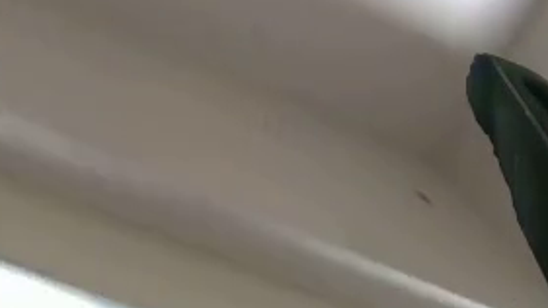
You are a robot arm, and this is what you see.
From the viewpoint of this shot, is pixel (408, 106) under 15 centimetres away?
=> no
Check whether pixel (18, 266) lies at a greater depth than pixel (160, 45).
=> no
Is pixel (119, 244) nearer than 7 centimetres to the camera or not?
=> no
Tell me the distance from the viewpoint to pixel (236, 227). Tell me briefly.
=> 19 centimetres.
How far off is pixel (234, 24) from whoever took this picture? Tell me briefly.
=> It's about 31 centimetres away.
